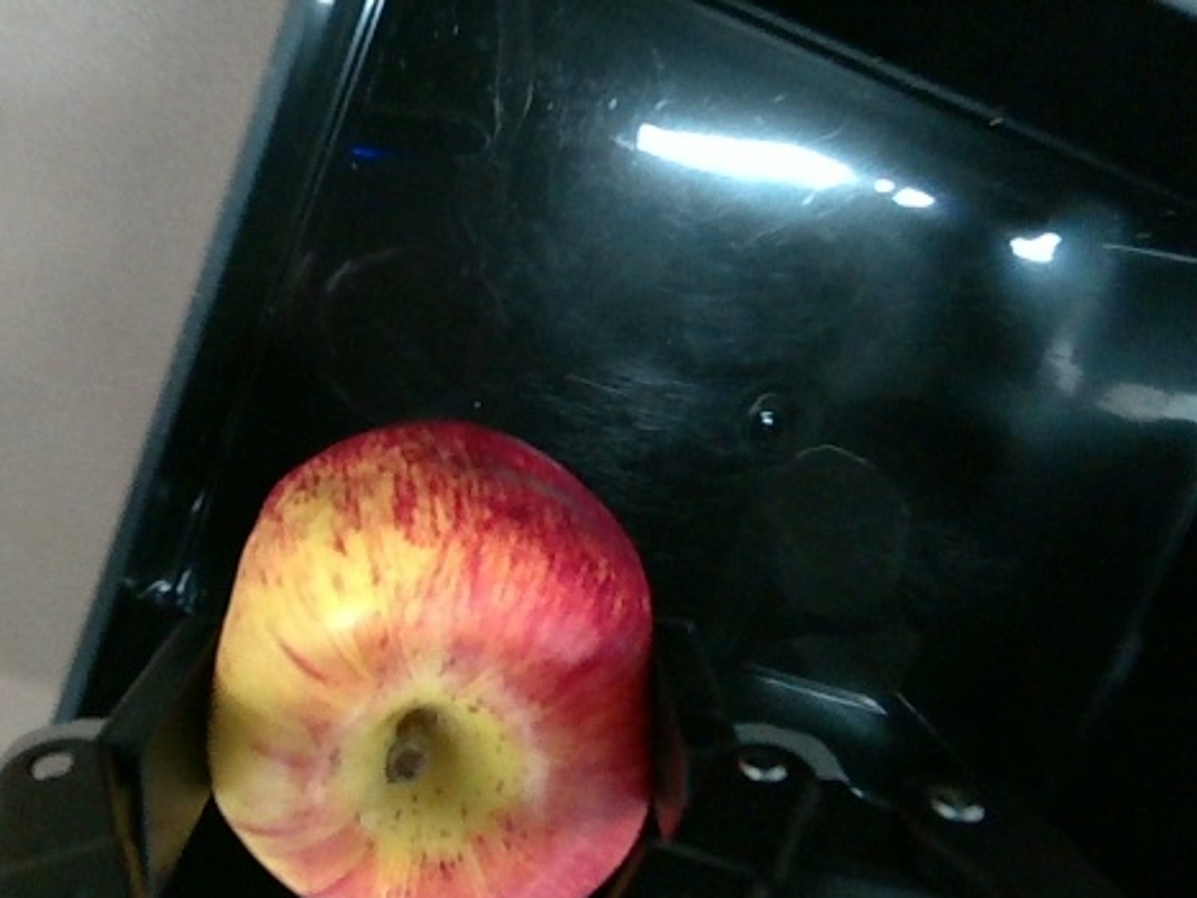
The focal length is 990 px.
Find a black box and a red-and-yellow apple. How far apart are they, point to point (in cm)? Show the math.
Black box: at (745, 267), depth ≈ 29.1 cm
Red-and-yellow apple: at (436, 661), depth ≈ 13.1 cm
Offset across the image ≈ 10.2 cm
Depth offset = 29.1 - 13.1 = 16.0 cm
Straight-line distance = √(offset across the image² + depth offset²) = √(10.2² + 16.0²) = 19.0 cm
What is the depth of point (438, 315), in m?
0.284
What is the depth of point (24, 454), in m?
0.280
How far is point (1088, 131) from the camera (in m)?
0.275
